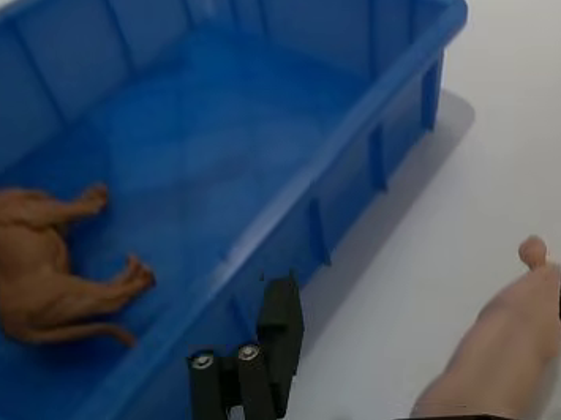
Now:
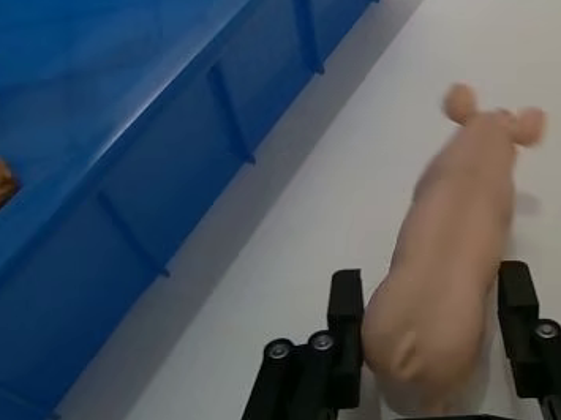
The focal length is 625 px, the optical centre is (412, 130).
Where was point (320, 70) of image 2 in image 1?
[384, 189]
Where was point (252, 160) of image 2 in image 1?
[328, 263]
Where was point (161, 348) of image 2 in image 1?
hidden
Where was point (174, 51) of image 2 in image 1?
[289, 187]
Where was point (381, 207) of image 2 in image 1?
[431, 308]
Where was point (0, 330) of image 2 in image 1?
[158, 394]
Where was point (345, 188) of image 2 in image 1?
[401, 290]
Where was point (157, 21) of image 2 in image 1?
[252, 140]
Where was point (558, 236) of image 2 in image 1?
out of view
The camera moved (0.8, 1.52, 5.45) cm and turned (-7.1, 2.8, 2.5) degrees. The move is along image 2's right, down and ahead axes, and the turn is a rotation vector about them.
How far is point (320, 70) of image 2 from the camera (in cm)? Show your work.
Match in image 1: (384, 189)
Lens distortion: small
Corrected for the turn = (384, 189) rotated by (7.1, -2.8, -2.5) degrees = (354, 113)
Shift in y = 113 - 70 = 43 px
Pixels from centre = 113 - 130 = -17 px
Depth = (focal length × move down - pixels from centre × move ahead) / shift = (625 × 1.52 - (-17) × 5.45) / 43 = (950 - (-92.65)) / 43 = 1042.65 / 43 = 24.2 cm
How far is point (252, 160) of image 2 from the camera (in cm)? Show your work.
Match in image 1: (328, 263)
Lens distortion: small
Corrected for the turn = (328, 263) rotated by (7.1, -2.8, -2.5) degrees = (303, 189)
Shift in x = 303 - 252 = 51 px
Pixels from centre = 303 - 412 = -109 px
Depth = (focal length × move right - pixels from centre × move ahead) / shift = (625 × 0.8 - (-109) × 5.45) / 51 = (500 - (-594.05)) / 51 = 1094.05 / 51 = 21.5 cm
